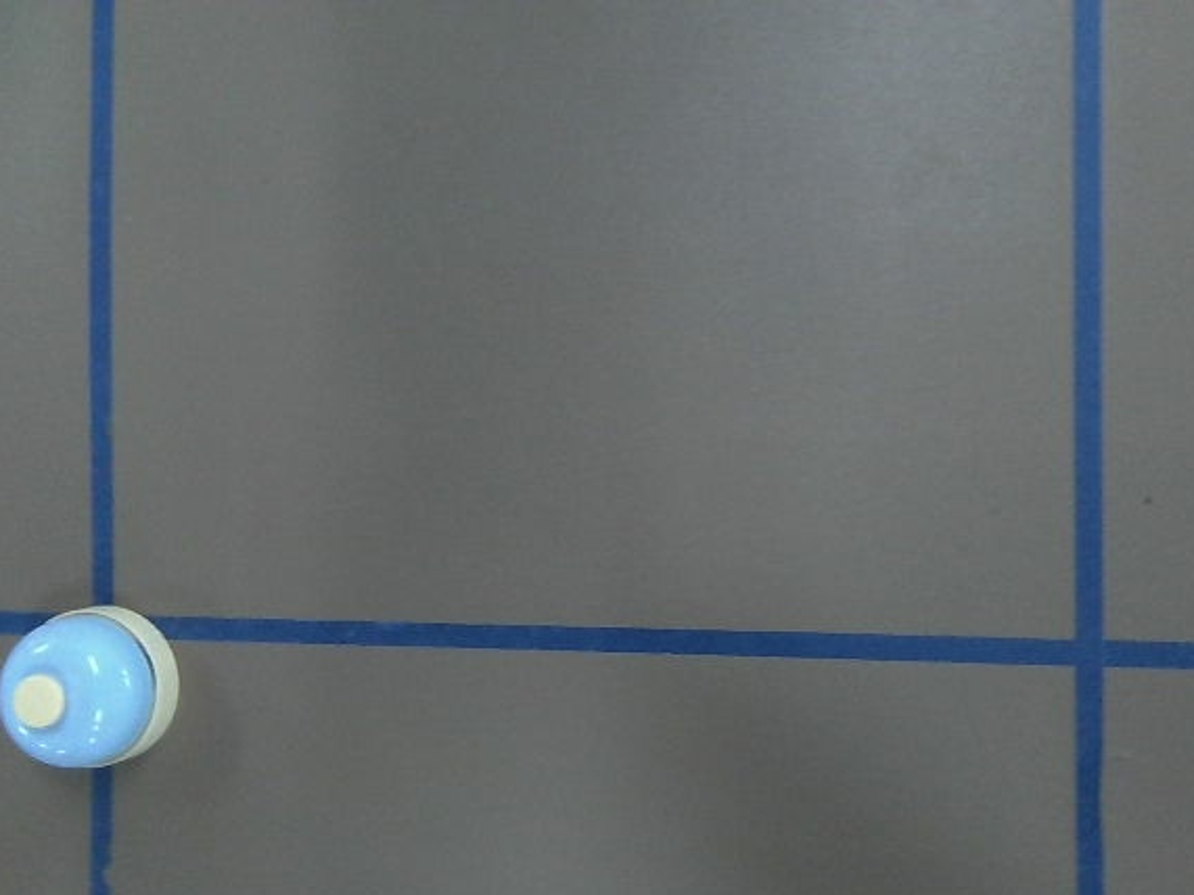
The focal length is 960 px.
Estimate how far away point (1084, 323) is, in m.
0.362
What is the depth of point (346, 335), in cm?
39.7
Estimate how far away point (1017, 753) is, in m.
0.364
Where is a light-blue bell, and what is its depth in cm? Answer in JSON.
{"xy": [88, 684], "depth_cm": 37.0}
